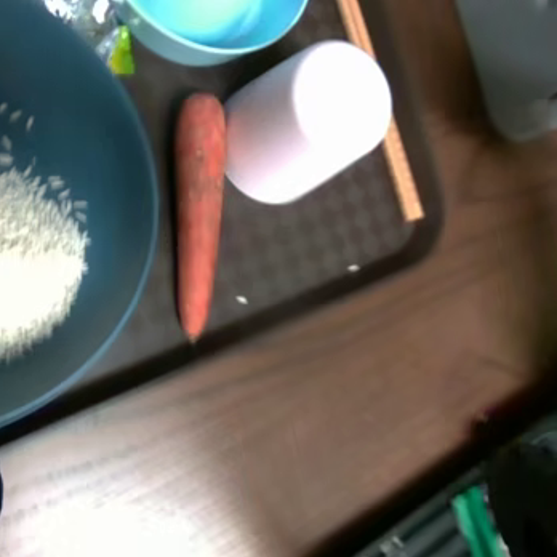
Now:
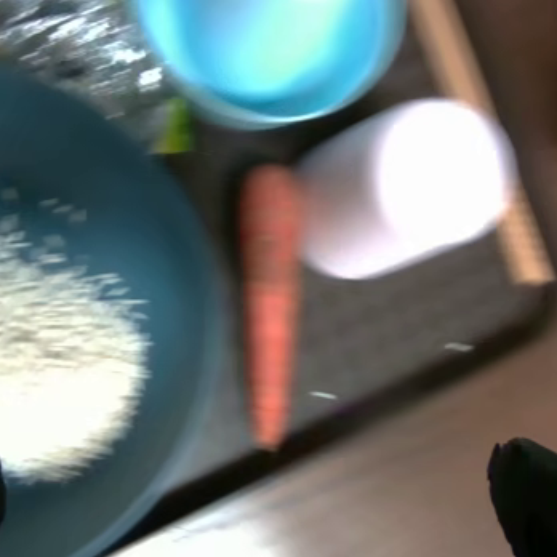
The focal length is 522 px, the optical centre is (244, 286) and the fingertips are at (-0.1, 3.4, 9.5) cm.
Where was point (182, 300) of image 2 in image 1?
[124, 197]
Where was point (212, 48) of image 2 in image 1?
out of view
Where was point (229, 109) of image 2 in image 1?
[172, 37]
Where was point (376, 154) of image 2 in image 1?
[293, 79]
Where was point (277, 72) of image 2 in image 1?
[214, 13]
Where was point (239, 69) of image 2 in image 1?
[181, 6]
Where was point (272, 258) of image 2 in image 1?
[204, 171]
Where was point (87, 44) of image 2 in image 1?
out of view
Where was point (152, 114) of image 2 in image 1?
[102, 39]
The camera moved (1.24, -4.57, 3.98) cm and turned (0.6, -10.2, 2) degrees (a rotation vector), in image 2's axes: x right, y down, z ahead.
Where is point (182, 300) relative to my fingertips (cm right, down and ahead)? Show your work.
Match in image 1: (124, 197)
Lens distortion: small
Corrected for the turn = (124, 197) rotated by (-0.6, 10.2, -2) degrees = (216, 207)
Disparity in y = 207 - 300 = -93 px
Pixels from centre = 207 - 286 = -79 px
Depth = (focal length · move down - pixels from centre · move ahead) / disparity = (522 · (-4.57) - (-79) · 3.98) / (-93) = (-2385.54 - (-314.42)) / (-93) = -2071.12 / (-93) = 22.3 cm
Right of the camera = (x - centre x) · depth / focal length = (182 - 244) · 22.3 / 522 = -2.6 cm
Down from the camera = (y - centre y) · depth / focal length = (300 - 286) · 22.3 / 522 = 0.6 cm
Offset = (right, down, depth) - fingertips = (-2.6, 0.6, 22.3) - (-0.1, 3.4, 9.5) = (-2.5, -2.8, 12.8) cm
Between the fingers? no
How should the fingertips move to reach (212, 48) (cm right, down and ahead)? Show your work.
Match in image 1: out of view, so can't triangulate
Estimated depth ≈ 23.1 cm
Right of the camera = (x - centre x) · depth / focal length = (212 - 244) · 23.1 / 522 = -1.4 cm
Down from the camera = (y - centre y) · depth / focal length = (48 - 286) · 23.1 / 522 = -10.5 cm
Offset = (right, down, depth) - fingertips = (-1.4, -10.5, 23.1) - (-0.1, 3.4, 9.5) = (-1.3, -13.9, 13.6) cm
Between the fingers? no
